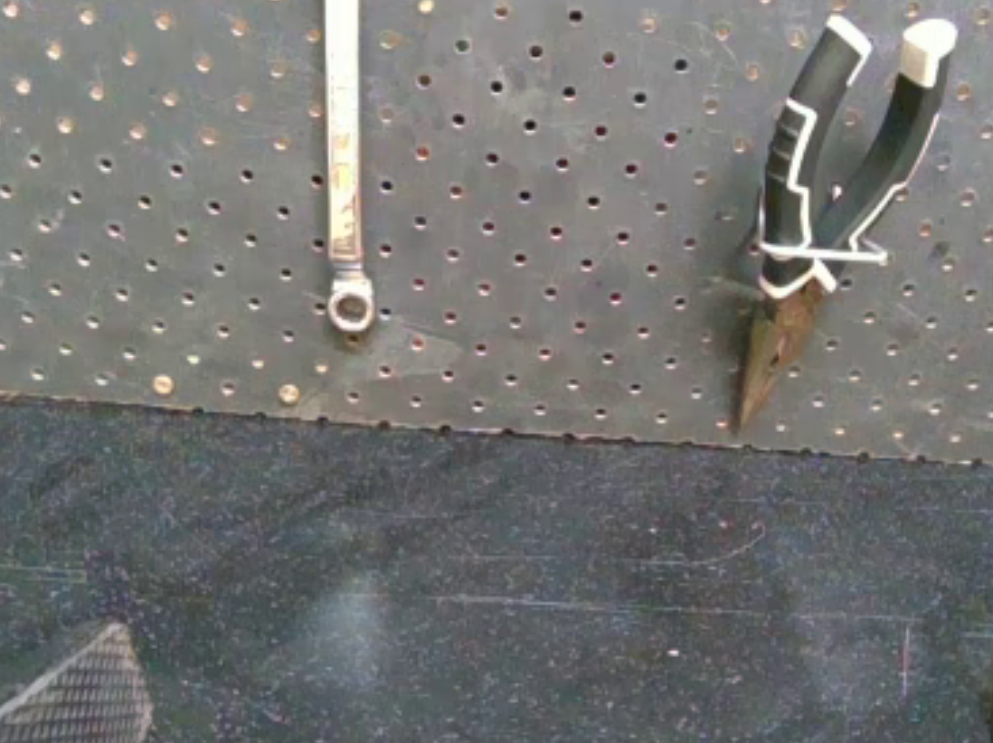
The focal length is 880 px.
wrist-cam end effector alignment to the wrench at (340, 88):
0.09 m left, then 0.02 m up.
end effector to the wrench at (340, 88) axial:
0.24 m.
